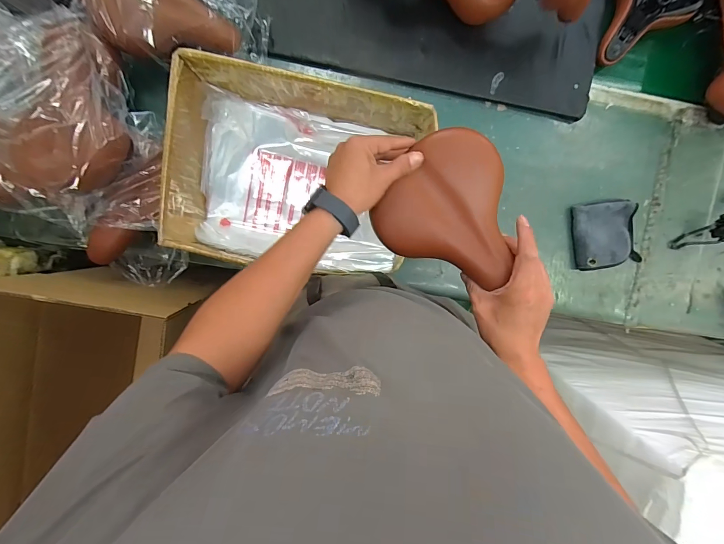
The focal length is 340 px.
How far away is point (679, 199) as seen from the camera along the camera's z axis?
805 mm

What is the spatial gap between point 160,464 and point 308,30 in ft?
2.57

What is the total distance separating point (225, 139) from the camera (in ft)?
2.10

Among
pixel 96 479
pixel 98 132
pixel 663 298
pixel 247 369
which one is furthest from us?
pixel 663 298

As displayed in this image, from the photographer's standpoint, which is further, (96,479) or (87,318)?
(87,318)

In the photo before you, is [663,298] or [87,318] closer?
[87,318]

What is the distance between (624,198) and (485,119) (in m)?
0.39

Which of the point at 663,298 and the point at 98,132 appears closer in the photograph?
the point at 98,132

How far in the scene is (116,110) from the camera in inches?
22.10

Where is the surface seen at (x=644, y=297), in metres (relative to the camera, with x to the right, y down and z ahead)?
(0.693, 0.062, 0.830)

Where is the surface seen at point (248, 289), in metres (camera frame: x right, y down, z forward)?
(-0.122, 0.019, 0.363)

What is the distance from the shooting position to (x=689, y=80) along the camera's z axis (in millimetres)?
872

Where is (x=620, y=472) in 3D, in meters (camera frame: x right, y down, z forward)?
(0.542, 0.420, 0.709)

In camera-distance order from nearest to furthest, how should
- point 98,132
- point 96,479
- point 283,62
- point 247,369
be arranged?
point 96,479
point 247,369
point 98,132
point 283,62

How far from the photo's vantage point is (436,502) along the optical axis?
0.579 feet

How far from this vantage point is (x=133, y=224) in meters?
0.59

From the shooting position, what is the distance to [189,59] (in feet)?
1.67

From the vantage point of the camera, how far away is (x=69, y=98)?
0.51 m

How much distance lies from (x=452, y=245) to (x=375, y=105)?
0.28m

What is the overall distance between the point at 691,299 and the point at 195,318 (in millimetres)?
1110

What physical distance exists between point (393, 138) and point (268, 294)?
259mm

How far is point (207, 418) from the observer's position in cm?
28.2

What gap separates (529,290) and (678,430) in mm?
610
